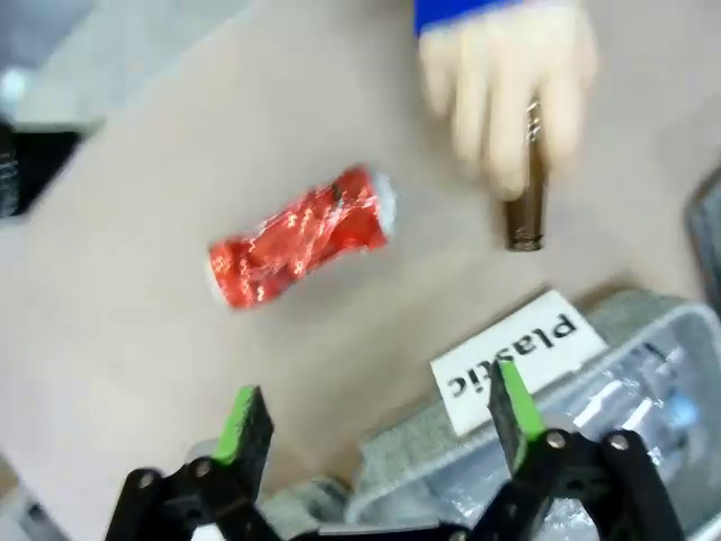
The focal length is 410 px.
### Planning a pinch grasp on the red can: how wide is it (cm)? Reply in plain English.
My estimate is 4.4 cm.

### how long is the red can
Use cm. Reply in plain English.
Around 13.0 cm long.

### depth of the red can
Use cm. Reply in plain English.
25.6 cm.

